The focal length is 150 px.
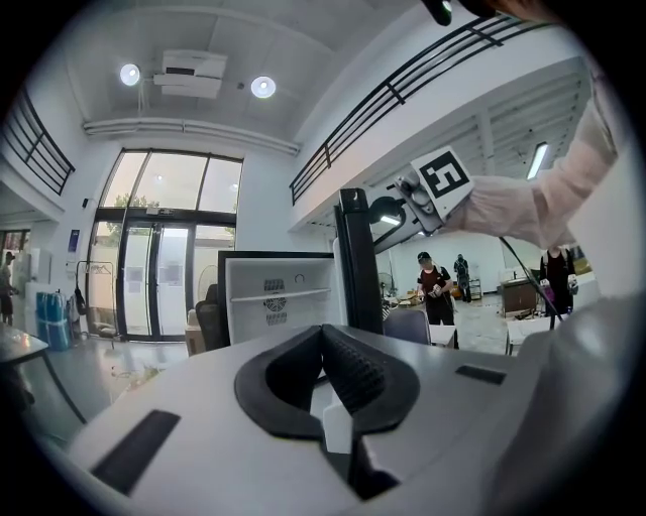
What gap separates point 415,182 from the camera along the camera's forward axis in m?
0.196

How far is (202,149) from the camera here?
3.017 metres

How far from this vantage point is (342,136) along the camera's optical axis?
2.306 metres

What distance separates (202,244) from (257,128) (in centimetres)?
360.1

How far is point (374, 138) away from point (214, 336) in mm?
2720

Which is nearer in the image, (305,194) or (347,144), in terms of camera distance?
(347,144)

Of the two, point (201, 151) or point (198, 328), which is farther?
point (201, 151)

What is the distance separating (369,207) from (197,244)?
3.787 metres

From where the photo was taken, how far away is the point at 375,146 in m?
1.610

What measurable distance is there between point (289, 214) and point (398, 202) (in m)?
3.808

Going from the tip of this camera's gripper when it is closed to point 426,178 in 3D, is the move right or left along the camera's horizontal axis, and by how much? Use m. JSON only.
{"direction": "right", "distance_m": 0.144}

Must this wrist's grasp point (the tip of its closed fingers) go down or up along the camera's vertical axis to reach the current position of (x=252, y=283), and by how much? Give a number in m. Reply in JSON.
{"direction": "down", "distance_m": 0.084}

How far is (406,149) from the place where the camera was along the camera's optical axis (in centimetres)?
138.4

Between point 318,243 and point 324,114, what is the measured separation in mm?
3416

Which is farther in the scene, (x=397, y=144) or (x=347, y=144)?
(x=347, y=144)

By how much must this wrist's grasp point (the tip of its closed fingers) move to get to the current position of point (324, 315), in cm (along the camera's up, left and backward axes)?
(-23.8, -0.6, -53.8)

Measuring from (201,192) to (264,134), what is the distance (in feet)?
8.028

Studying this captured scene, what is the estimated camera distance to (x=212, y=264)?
9.535 ft

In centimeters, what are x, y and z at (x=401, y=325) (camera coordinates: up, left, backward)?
(-57.1, -61.2, -102.2)

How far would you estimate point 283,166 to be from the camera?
404.2 centimetres

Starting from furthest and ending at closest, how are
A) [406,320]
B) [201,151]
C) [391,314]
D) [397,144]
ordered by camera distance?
[201,151] → [397,144] → [391,314] → [406,320]

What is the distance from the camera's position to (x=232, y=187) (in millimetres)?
3446

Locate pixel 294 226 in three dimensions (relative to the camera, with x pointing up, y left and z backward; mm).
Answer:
(579, 633, -3488)

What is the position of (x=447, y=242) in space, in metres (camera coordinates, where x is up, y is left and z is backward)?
(0.287, -4.221, -4.235)

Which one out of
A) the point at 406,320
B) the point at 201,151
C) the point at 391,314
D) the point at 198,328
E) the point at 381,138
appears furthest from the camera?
the point at 201,151

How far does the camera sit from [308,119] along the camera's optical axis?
3.150m

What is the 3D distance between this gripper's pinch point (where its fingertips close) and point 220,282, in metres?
0.375
